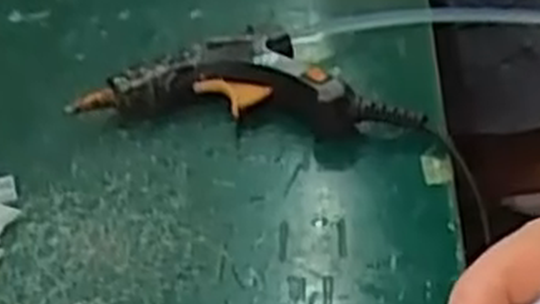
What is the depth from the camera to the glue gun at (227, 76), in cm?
51.5
